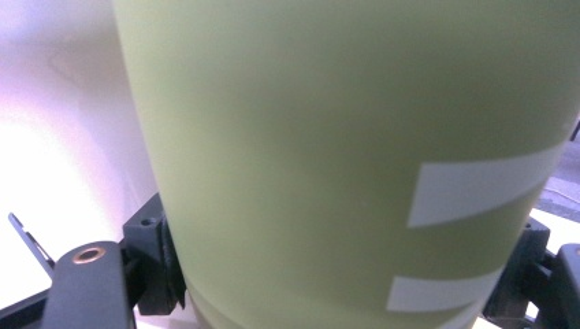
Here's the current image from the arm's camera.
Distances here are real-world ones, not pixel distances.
| distance point (73, 284) to point (147, 302) | 2.2 centimetres |
| camera-to-point (88, 255) distance | 6.4 centimetres |
| point (524, 299) distance to camera | 7.0 centimetres |
| distance between point (70, 298) and point (524, 299) | 9.6 centimetres |
| point (73, 284) depth | 5.4 centimetres |
| depth to point (542, 277) | 6.6 centimetres |
| distance from camera to point (147, 302) | 7.3 centimetres |
